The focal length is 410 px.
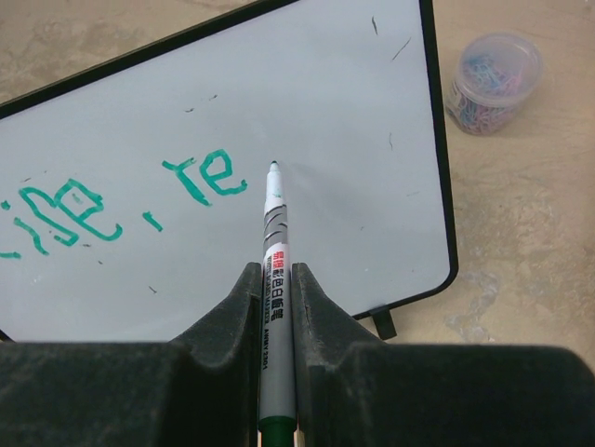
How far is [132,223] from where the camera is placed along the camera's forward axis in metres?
0.22

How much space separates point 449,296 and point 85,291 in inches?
10.10

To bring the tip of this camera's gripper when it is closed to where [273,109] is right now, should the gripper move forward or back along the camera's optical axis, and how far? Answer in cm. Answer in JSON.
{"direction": "forward", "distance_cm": 4.9}

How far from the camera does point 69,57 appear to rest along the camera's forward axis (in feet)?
1.41

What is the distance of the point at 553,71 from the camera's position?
1.162 feet

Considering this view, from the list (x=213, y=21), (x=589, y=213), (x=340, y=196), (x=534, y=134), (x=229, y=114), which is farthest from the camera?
(x=534, y=134)

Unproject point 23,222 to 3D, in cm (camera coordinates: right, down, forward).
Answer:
(-14.7, -0.1, 21.0)

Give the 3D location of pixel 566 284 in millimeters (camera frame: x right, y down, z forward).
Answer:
(200, 45, 304)

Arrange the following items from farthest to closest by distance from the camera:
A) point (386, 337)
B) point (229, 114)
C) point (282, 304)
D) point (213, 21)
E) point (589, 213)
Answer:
point (589, 213) > point (386, 337) > point (229, 114) > point (213, 21) > point (282, 304)

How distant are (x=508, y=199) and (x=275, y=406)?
0.30 m

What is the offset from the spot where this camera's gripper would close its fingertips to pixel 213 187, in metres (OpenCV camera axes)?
(-0.038, -0.037, 0.066)

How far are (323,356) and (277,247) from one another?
87 mm

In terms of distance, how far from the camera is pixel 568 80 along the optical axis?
350 mm

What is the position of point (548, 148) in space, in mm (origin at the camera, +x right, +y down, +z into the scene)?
(205, -61, 335)

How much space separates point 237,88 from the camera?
0.625 feet

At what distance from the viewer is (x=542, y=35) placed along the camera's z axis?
1.197ft

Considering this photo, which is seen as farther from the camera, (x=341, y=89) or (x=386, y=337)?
(x=386, y=337)

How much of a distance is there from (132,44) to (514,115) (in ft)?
1.24

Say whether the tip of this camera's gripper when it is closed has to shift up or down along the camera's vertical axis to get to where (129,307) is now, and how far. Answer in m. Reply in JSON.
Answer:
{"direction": "down", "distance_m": 0.036}

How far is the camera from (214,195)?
0.22 meters

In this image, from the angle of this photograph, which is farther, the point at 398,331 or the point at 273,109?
the point at 398,331

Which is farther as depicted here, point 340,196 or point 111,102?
point 340,196

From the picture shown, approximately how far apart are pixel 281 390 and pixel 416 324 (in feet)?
0.78

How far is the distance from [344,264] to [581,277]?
0.616ft

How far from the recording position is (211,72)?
7.28 inches

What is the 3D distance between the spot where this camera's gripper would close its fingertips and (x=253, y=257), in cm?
9.7

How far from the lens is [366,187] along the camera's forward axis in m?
0.23
